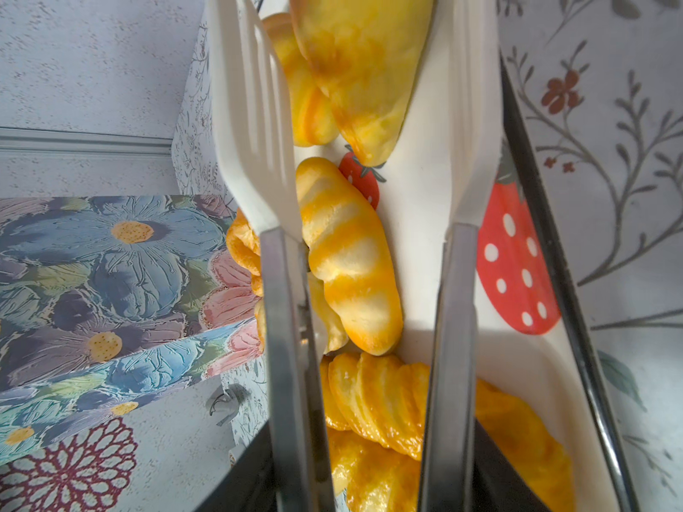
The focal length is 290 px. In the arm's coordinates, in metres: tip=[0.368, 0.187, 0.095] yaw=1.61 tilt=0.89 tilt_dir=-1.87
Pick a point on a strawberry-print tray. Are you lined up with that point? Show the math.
Strawberry-print tray: at (525, 353)
Where the gripper would land, going straight down: (484, 336)
Offset right in the image ~ 0.019 m
Offset up in the image ~ -0.001 m
Image right, in the arm's axes = (cos(yaw), sin(yaw)) = (cos(1.61), sin(1.61)) = (-0.039, 0.999)
Image up, in the arm's axes = (-sin(yaw), cos(yaw)) = (-0.999, -0.039)
Move = offset right * image right + offset up * image up = 0.019 * (-0.039, 0.999) + (-0.001) * (-0.999, -0.039) = (0.000, 0.019) m
Goal = tip + move = (0.368, 0.187) + (0.000, 0.019) = (0.368, 0.206) m
Length of the move = sqrt(0.000**2 + 0.019**2) = 0.019 m
Lined up (within 0.02 m)? 0.019 < 0.02, so yes
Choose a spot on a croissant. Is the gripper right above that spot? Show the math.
Croissant: at (343, 231)
Where the gripper would land, going straight down: (484, 336)
Offset right in the image ~ -0.071 m
Offset up in the image ~ 0.045 m
Image right, in the arm's axes = (cos(yaw), sin(yaw)) = (cos(1.61), sin(1.61)) = (-0.039, 0.999)
Image up, in the arm's axes = (-sin(yaw), cos(yaw)) = (-0.999, -0.039)
Move = offset right * image right + offset up * image up = -0.071 * (-0.039, 0.999) + 0.045 * (-0.999, -0.039) = (-0.042, -0.073) m
Goal = tip + move = (0.368, 0.187) + (-0.042, -0.073) = (0.326, 0.114) m
Length of the move = sqrt((-0.042)**2 + (-0.073)**2) = 0.084 m
Lined up (within 0.02 m)? 0.084 >= 0.02, so no
